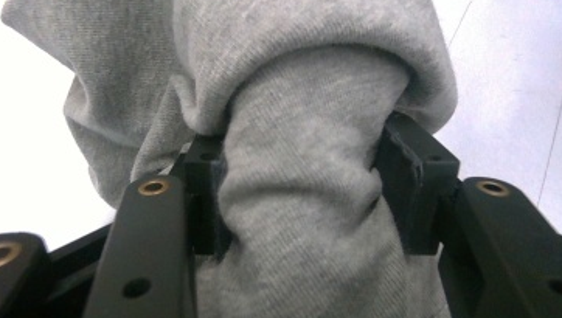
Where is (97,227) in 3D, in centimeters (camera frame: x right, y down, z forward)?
(-10.1, 3.7, 18.3)

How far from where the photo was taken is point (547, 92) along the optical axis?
257mm

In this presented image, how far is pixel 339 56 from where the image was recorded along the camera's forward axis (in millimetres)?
80

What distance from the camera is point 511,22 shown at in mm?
292

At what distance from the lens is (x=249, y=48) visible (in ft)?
0.25

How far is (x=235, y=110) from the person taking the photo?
0.277ft

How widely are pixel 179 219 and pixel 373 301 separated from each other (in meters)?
0.05

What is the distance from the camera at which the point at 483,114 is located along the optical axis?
0.24 meters

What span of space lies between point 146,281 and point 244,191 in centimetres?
3.0

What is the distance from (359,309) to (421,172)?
3.5 cm

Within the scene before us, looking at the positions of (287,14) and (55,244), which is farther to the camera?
(55,244)

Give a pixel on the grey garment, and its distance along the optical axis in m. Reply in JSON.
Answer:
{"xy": [303, 96], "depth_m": 0.080}

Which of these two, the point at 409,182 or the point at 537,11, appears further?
the point at 537,11

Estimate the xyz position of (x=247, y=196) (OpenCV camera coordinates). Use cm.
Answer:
(-0.8, 0.9, 7.9)

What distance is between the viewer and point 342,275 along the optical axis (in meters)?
0.07

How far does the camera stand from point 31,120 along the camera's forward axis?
0.694ft

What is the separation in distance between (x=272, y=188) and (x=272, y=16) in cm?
3.9

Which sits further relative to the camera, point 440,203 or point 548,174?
point 548,174
